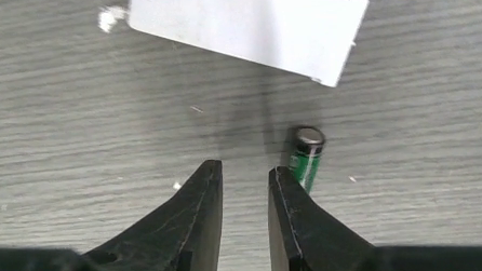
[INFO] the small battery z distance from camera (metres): 0.149
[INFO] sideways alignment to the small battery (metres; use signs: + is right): 0.021
